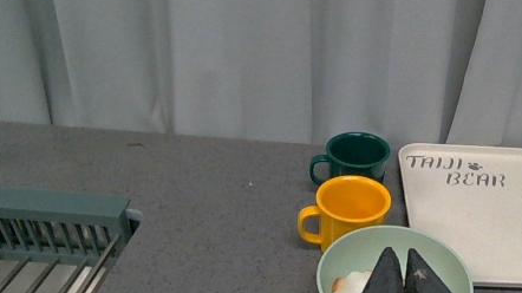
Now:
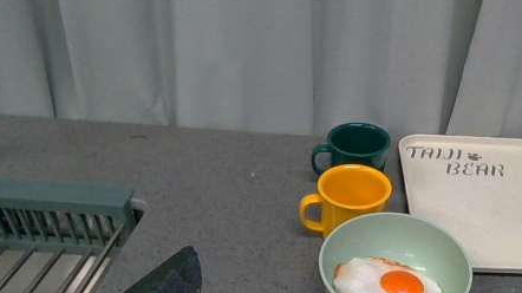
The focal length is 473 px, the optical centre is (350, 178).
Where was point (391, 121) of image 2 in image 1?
[391, 129]
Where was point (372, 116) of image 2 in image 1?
[371, 124]
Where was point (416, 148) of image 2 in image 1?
[416, 157]
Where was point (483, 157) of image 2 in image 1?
[484, 167]
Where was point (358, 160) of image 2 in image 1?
[357, 171]
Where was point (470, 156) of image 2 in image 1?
[471, 166]
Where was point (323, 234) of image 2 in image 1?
[321, 247]
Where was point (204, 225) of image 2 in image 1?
[201, 236]
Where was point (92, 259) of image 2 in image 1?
[87, 269]
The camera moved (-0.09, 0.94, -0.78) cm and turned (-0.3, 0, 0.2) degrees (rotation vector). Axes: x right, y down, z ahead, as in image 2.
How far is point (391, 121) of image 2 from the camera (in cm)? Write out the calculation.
In image 1: (391, 129)
Lens distortion: small
Corrected for the turn = (391, 129) rotated by (0.3, 0, -0.2) degrees = (391, 126)
Disparity in y = 126 - 121 = 5 px, too small to triangulate
Depth: about 69.4 cm
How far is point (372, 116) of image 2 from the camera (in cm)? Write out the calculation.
In image 1: (371, 124)
Lens distortion: small
Corrected for the turn = (371, 124) rotated by (0.3, 0, -0.2) degrees = (371, 121)
Disparity in y = 121 - 116 = 5 px, too small to triangulate
Depth: about 69.9 cm
